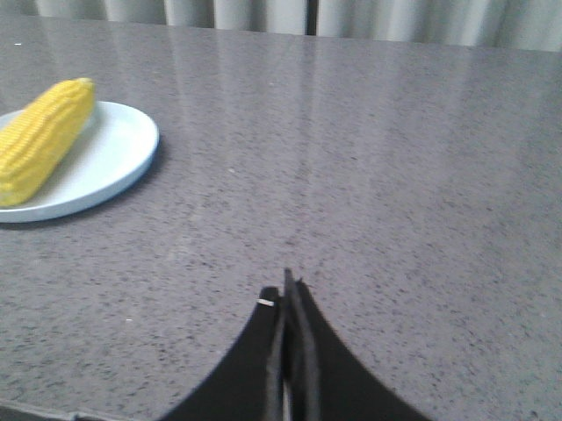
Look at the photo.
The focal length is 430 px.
(1) Can you see a plate? Answer in JSON.
Solution: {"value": true}
(2) Are the camera and the corn more than 20 cm apart? Answer in JSON.
Solution: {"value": true}
(3) Depth reading at the spot at pixel column 428, row 311? Measure in centimetres. Round it. Answer in JSON.
Solution: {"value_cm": 27}
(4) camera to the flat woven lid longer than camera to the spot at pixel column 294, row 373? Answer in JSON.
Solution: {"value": null}
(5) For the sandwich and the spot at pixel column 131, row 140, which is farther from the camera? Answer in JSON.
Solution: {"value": null}
